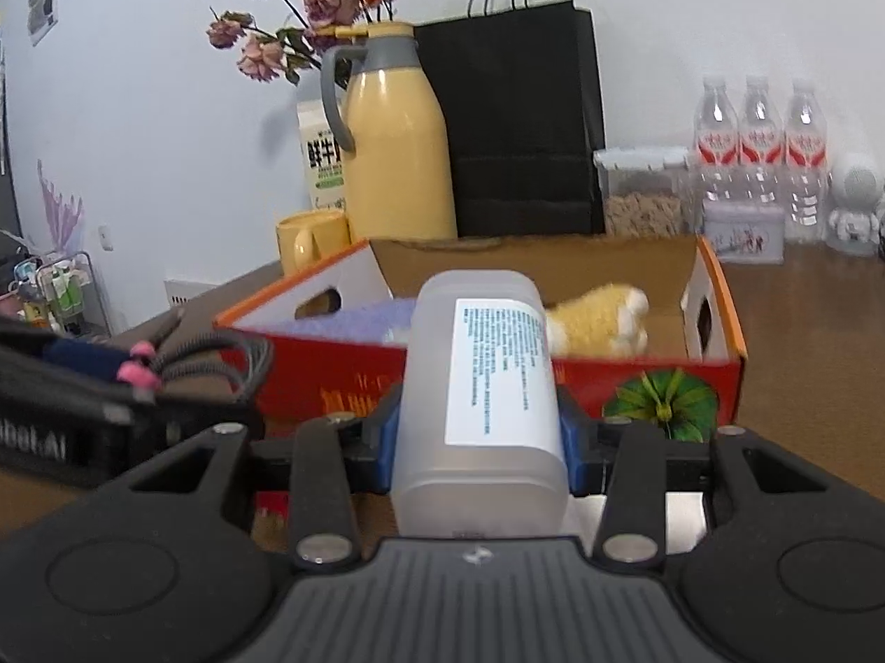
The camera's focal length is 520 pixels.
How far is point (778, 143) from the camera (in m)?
0.584
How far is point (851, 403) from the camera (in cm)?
27.5
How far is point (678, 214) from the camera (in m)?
0.589
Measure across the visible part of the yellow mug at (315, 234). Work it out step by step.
Actual size ≈ 9.8 cm
Endpoints: (278, 251), (348, 219)
Size in pixels = √((348 − 278)² + (251 − 219)²) = 77 px
